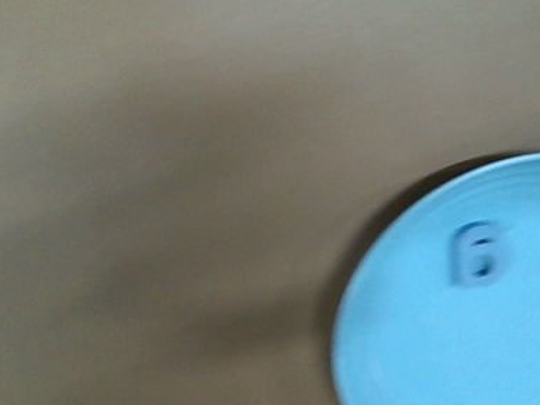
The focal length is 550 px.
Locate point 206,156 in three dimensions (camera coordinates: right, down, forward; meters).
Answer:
(-0.030, -0.021, 0.262)

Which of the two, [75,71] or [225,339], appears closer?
[75,71]

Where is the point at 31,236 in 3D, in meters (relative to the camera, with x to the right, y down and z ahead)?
(-0.119, 0.018, 0.277)

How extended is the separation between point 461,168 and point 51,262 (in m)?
0.210

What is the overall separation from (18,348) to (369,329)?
18.9 centimetres

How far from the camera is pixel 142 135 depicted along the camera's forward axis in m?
0.261

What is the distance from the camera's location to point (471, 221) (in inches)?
10.35

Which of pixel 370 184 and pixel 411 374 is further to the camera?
pixel 411 374

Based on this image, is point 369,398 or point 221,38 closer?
point 221,38

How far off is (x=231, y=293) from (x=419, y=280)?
9.7 centimetres

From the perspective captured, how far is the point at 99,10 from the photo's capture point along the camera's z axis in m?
0.245

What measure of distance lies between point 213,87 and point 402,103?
0.087 m

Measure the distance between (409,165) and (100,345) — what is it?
18.8cm

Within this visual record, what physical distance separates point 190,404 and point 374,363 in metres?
0.107

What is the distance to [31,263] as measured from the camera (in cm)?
28.1

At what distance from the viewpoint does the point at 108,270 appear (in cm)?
28.1

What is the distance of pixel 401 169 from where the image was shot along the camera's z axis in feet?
0.855

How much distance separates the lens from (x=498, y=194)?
0.257 metres

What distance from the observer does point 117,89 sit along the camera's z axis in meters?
0.255

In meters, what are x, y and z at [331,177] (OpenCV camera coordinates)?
(0.030, -0.012, 0.263)

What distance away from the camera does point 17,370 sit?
30.0cm
